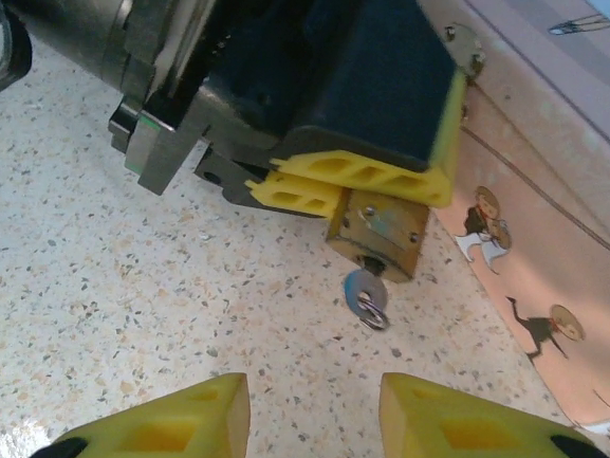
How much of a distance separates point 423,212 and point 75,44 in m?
0.10

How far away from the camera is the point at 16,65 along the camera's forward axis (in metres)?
0.09

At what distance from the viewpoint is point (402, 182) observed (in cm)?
11.5

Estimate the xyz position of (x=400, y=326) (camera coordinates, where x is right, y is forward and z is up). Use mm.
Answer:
(38, 163, -39)

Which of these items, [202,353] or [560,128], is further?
[202,353]

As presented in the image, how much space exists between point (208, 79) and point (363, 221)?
5.7 cm

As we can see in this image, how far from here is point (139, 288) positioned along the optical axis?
17.1 centimetres

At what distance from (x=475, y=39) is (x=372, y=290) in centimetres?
8.8

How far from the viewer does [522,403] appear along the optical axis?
147mm

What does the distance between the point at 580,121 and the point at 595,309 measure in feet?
0.18

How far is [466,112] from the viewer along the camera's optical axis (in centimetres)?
14.8

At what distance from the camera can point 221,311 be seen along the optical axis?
166mm

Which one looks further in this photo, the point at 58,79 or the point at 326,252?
the point at 58,79

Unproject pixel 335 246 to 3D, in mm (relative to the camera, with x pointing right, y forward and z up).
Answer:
(9, 121, -5)

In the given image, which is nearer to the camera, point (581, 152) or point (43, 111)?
point (581, 152)

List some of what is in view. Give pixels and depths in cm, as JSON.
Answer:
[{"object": "small brass padlock", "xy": [379, 232], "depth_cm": 11.9}, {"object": "little grey key", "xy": [364, 291], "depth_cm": 12.1}]

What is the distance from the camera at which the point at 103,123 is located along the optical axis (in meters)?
0.22

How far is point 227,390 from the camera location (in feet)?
0.26
